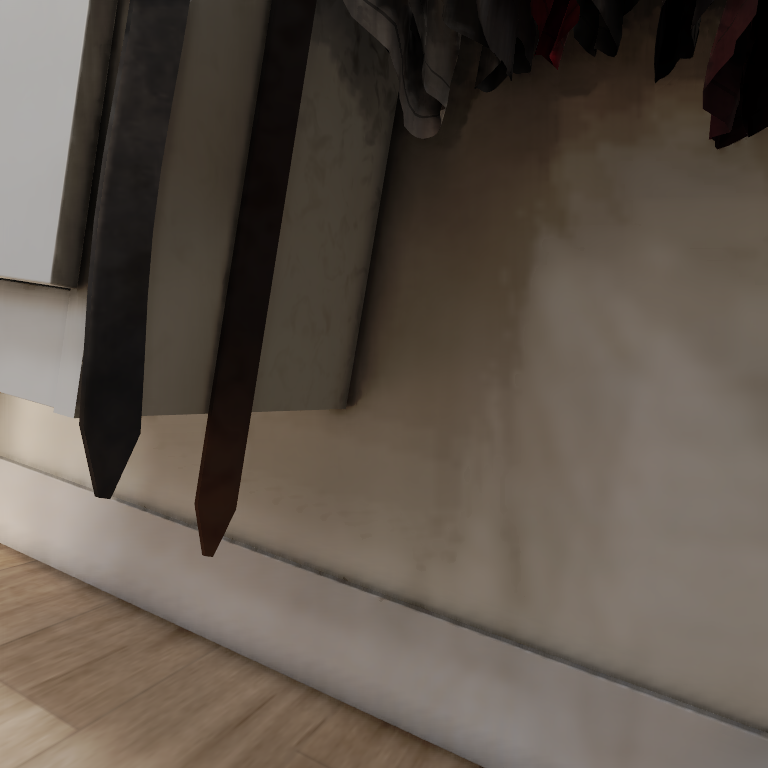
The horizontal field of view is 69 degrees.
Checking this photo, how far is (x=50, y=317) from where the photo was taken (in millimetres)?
356

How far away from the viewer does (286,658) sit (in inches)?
26.61

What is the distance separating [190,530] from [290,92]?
552 mm

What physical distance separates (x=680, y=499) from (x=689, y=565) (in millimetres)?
61

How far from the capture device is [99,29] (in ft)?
1.068

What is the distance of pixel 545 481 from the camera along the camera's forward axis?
570 mm

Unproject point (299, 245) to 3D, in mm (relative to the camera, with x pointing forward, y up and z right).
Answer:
(523, 130, -79)

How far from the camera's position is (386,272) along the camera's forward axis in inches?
25.53

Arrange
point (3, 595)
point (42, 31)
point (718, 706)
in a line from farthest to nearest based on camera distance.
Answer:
point (3, 595) > point (718, 706) > point (42, 31)

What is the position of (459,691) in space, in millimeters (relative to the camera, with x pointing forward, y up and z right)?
(588, -324, 79)

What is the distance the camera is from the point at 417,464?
0.627m

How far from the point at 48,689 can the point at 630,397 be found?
66.6 centimetres

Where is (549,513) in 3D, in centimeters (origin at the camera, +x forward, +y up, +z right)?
(56.8, -13.2, 16.8)

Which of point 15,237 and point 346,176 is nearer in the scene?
point 15,237

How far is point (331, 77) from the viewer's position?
1.714 feet

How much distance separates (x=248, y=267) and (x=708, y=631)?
1.696 ft

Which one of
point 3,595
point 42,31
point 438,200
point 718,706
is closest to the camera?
point 42,31

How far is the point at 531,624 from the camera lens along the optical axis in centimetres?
57.2

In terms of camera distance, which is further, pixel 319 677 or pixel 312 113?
pixel 319 677

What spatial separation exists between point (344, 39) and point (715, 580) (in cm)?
60.9

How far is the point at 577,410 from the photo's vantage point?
1.835 feet

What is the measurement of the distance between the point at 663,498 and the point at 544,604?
15.9 cm

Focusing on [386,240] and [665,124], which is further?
[386,240]
